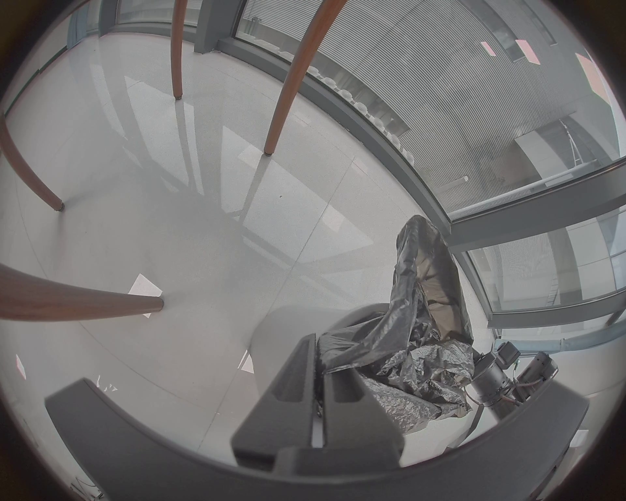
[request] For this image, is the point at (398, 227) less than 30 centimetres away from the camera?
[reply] nope
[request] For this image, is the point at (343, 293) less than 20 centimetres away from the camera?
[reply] nope
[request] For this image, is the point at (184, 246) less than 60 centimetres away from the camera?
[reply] yep
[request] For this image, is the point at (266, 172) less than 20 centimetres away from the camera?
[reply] nope
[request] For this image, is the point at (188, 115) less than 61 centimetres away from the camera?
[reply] yep
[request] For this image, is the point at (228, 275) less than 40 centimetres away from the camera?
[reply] yep
